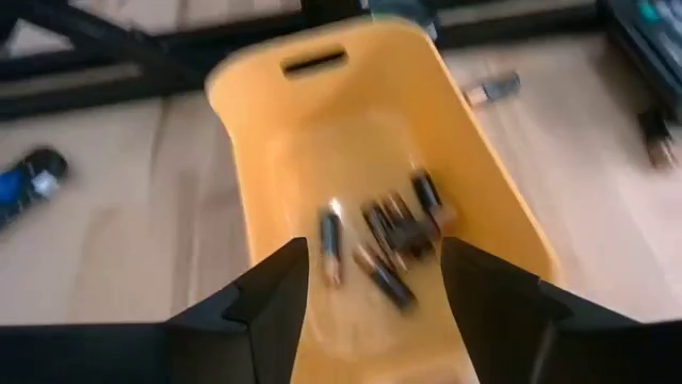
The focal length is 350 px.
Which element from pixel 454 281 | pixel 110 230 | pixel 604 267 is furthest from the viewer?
pixel 110 230

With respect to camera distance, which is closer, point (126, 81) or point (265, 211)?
point (265, 211)

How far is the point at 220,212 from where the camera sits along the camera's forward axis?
0.260 m

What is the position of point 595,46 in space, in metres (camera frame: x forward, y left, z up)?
(0.301, -0.216, 0.128)

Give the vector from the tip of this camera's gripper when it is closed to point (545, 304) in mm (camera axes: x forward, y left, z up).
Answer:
(-45, -26, -3)

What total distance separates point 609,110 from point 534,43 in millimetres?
88

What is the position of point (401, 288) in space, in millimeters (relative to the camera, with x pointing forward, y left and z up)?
(216, -33, -60)

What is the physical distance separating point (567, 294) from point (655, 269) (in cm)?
20.9

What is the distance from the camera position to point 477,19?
0.309 metres

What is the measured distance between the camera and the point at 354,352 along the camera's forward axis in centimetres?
20.8

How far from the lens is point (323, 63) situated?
0.248 meters

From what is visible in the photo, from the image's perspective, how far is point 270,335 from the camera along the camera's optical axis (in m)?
0.068

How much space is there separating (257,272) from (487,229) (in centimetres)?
15.5

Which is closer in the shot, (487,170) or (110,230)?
(487,170)

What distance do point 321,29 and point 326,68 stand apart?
0.181ft

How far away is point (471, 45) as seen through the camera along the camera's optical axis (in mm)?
313

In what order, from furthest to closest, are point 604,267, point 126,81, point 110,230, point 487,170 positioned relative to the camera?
point 126,81 > point 110,230 > point 604,267 > point 487,170

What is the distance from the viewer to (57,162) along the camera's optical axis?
27.9cm

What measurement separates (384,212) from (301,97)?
0.106 m

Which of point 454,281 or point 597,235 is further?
point 597,235

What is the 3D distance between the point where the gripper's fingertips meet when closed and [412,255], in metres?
0.124

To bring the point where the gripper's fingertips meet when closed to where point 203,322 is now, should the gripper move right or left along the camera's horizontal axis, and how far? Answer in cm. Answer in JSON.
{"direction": "left", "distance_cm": 3.5}

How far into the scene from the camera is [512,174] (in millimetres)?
253

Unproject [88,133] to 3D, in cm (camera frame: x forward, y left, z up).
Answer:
(30.8, 23.3, 5.3)

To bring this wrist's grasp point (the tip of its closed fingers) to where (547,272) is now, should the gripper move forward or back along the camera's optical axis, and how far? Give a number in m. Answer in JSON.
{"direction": "forward", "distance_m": 0.045}

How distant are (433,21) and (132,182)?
0.288m

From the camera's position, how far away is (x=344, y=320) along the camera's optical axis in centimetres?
21.7
